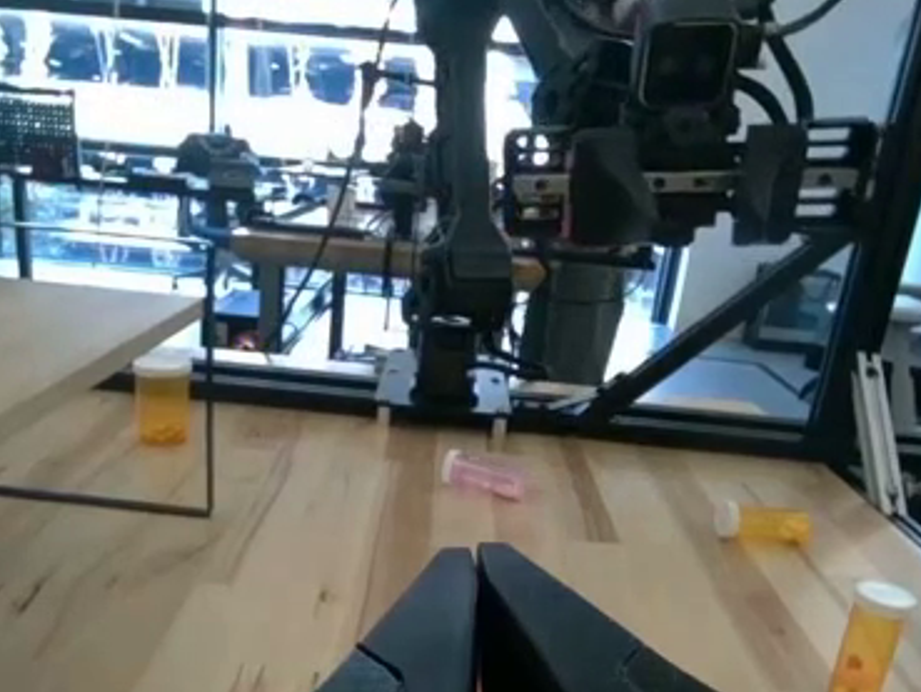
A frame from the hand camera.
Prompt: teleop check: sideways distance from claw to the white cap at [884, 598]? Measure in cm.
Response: 22.3 centimetres right to line up with the white cap at [884, 598].

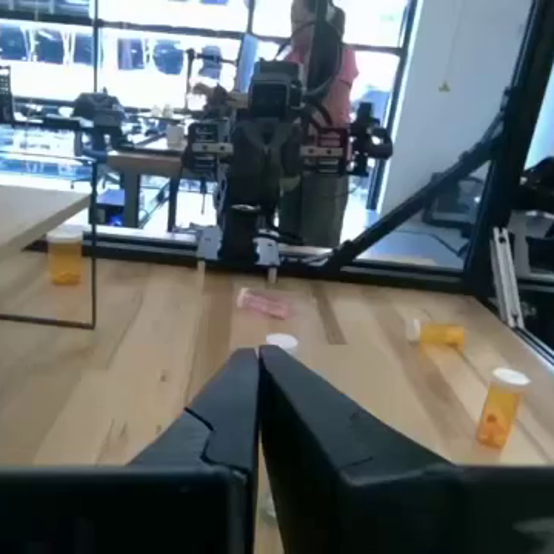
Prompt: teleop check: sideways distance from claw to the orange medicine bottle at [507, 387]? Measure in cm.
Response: 21.9 centimetres right to line up with the orange medicine bottle at [507, 387].

